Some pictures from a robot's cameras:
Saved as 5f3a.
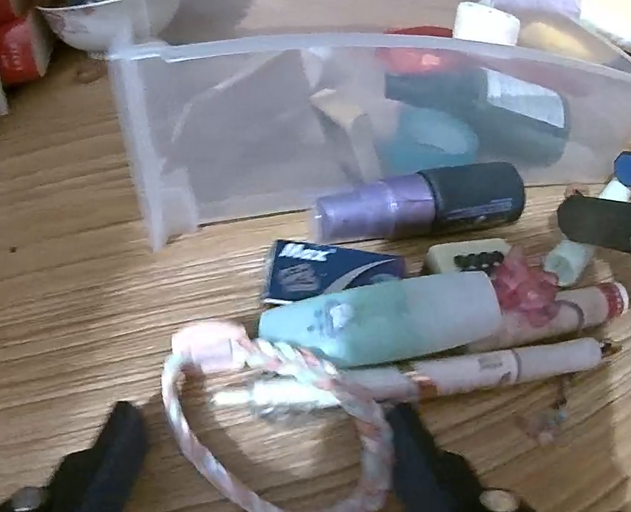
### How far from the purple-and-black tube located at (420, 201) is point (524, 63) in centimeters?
Just about 6.9 cm.

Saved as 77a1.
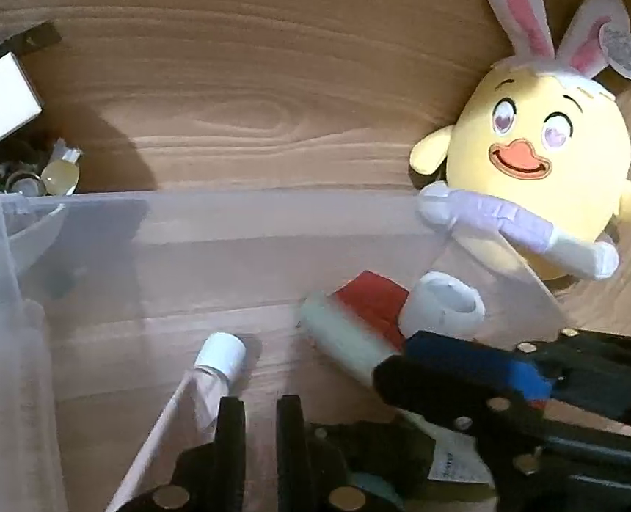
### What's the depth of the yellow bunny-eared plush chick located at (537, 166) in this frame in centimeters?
29.0 cm or so.

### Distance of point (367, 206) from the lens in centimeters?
Approximately 23.4 cm.

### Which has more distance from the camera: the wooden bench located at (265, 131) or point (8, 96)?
The wooden bench located at (265, 131) is more distant.

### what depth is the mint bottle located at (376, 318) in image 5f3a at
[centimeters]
It's 12.7 cm away.

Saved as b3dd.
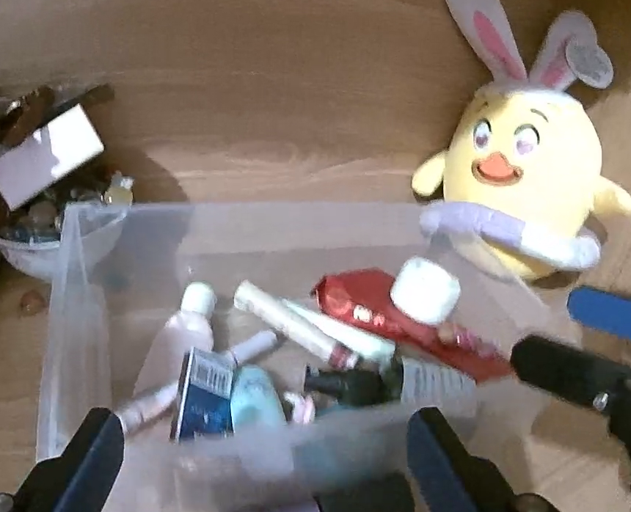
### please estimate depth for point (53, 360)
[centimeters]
About 13.9 cm from the camera.

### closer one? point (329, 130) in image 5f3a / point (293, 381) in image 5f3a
Point (293, 381) in image 5f3a is the nearer one.

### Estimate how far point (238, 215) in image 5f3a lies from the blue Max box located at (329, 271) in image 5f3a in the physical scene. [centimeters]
About 4.3 cm, straight-line.

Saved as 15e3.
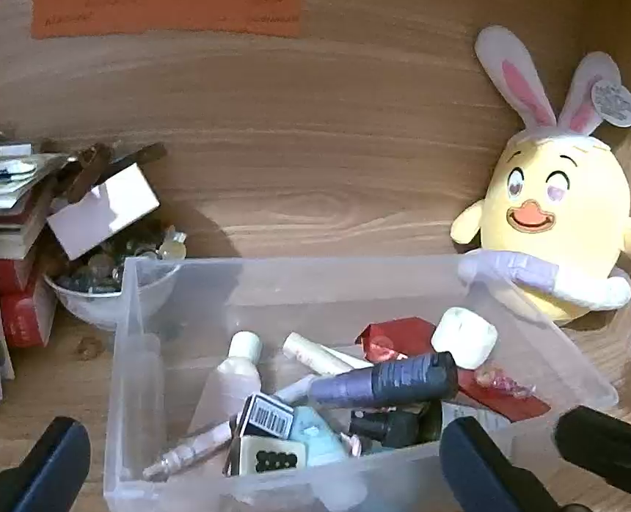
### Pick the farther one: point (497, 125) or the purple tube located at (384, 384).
Point (497, 125), by depth.

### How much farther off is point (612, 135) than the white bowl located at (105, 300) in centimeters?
Looks like 12.3 cm.

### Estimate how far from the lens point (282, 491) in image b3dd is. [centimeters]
The camera is 17.2 cm from point (282, 491) in image b3dd.

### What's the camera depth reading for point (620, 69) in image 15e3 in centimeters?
I'd say 36.1 cm.

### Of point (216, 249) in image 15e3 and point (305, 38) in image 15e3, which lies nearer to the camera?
Closer: point (305, 38) in image 15e3

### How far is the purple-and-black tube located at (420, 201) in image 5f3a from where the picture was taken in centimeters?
The purple-and-black tube located at (420, 201) in image 5f3a sits about 16.1 cm away.

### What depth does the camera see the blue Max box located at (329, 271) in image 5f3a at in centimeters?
Roughly 15.2 cm from the viewpoint.

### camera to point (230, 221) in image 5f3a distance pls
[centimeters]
I'd estimate 17.3 cm.

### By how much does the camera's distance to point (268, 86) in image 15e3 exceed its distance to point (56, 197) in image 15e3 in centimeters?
I'd say 6.8 cm.

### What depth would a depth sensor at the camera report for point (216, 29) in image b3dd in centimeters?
I'd say 30.5 cm.

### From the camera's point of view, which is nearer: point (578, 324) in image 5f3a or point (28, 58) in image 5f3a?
Point (578, 324) in image 5f3a is in front.

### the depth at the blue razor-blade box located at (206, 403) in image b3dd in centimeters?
It's about 19.9 cm away.

